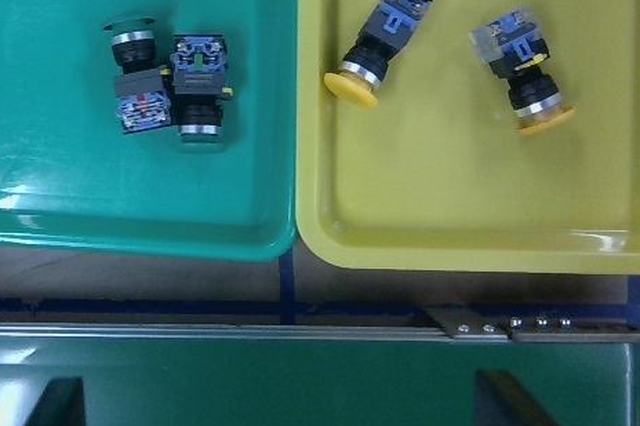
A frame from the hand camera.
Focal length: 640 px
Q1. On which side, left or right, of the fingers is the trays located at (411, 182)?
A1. Right

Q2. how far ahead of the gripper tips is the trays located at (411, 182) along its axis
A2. About 11.0 in

